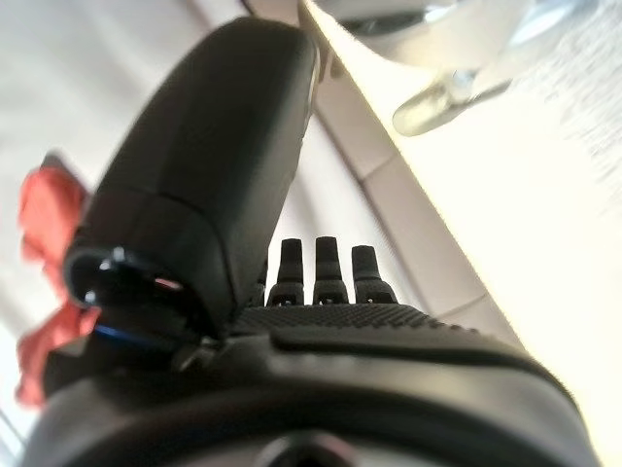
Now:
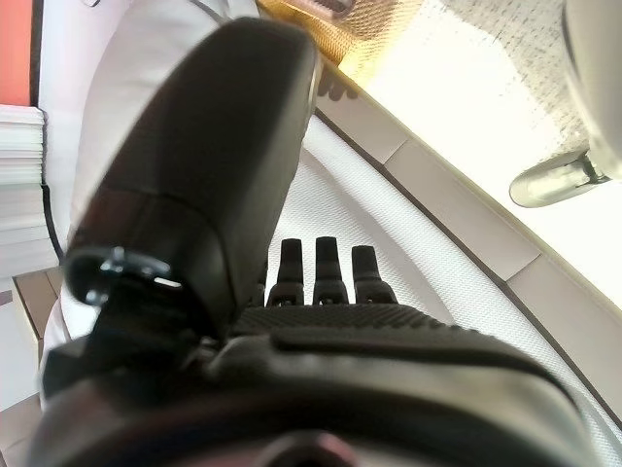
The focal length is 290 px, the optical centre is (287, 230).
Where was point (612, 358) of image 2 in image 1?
[433, 250]
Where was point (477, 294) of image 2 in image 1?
[338, 176]
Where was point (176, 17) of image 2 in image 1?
out of view
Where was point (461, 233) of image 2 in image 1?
[339, 125]
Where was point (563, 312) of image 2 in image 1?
[404, 209]
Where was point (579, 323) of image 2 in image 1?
[415, 219]
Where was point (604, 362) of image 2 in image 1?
[427, 252]
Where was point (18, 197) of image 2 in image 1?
out of view
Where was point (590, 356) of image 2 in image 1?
[417, 246]
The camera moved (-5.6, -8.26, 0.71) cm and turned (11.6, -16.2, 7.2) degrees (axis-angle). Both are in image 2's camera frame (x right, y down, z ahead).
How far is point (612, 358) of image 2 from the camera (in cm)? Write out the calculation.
In image 1: (433, 250)
Lens distortion: too large to triangulate
Depth by eye ≈ 35.7 cm
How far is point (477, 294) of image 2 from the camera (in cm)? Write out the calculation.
In image 1: (338, 176)
Lens distortion: small
With the camera's turn undone = (338, 176) rotated by (-11.6, 16.2, -7.2) degrees = (423, 222)
Shift in y = 222 - 294 = -72 px
Pixels from centre = 222 - 230 = -8 px
Depth = (focal length · move down - pixels from centre · move ahead) / shift = (290 · (-8.26) - (-8) · 0.71) / (-72) = (-2395.4 - (-5.68)) / (-72) = -2389.72 / (-72) = 33.2 cm
